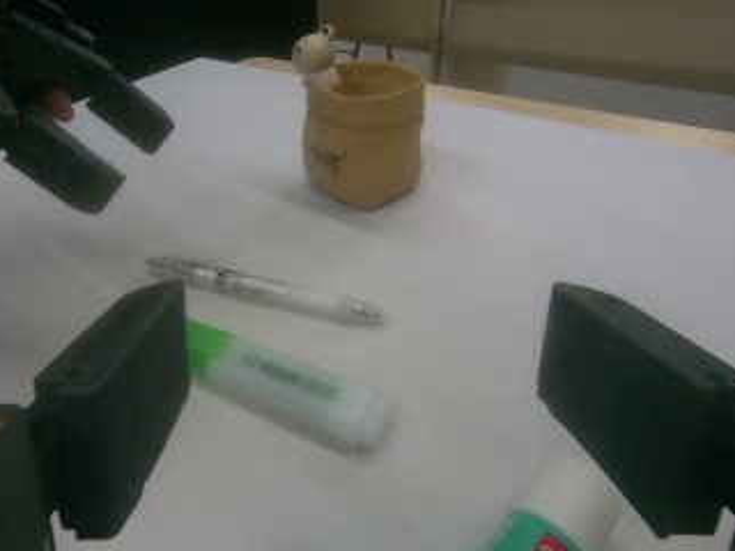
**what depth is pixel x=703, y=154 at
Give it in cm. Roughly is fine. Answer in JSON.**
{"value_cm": 39}

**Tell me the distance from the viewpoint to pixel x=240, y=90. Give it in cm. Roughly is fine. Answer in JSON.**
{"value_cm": 53}

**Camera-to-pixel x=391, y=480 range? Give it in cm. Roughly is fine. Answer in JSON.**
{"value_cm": 19}

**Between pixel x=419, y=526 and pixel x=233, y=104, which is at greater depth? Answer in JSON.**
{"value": "pixel x=233, y=104"}

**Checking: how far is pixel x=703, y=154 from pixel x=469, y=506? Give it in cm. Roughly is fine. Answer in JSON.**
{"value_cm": 34}

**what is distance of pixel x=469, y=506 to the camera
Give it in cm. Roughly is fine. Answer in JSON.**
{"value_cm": 18}

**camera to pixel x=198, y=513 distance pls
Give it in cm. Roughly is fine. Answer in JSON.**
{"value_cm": 18}

